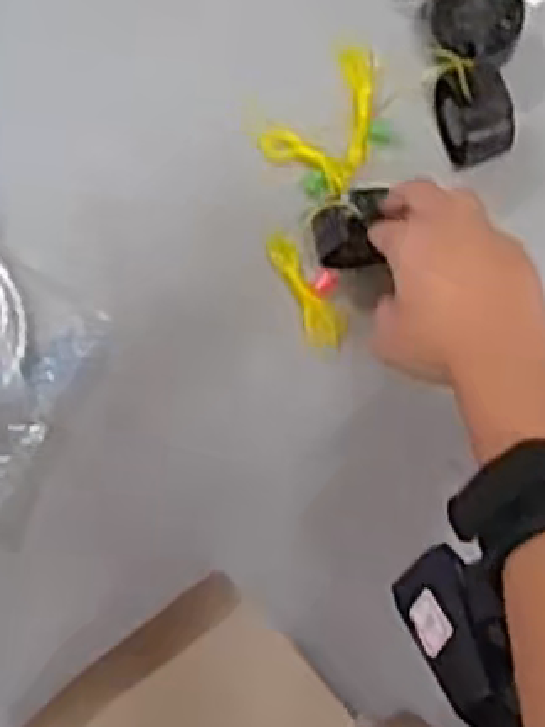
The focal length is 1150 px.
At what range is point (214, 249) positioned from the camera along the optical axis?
0.657 m

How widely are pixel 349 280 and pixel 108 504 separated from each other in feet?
0.598

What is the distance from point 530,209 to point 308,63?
0.167m

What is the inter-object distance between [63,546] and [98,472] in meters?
0.045

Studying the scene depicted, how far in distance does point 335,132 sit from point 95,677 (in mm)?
341

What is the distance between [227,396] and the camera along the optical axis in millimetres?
647

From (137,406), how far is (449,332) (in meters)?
0.226

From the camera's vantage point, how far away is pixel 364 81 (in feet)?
2.181

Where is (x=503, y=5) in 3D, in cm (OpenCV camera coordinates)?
(12.4, -19.1, 64.5)

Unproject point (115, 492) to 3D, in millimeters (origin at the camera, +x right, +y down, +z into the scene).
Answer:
(-87, 71, 630)

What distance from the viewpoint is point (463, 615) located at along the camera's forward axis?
39.7 cm

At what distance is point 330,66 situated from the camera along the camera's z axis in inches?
27.56

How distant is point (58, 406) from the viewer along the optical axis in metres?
0.639

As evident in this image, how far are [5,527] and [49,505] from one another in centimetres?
2.7

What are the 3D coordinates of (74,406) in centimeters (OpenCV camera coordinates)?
(-11.0, 2.4, 63.9)

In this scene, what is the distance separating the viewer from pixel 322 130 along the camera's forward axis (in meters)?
0.688

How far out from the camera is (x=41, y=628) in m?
0.613

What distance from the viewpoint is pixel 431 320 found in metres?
0.485
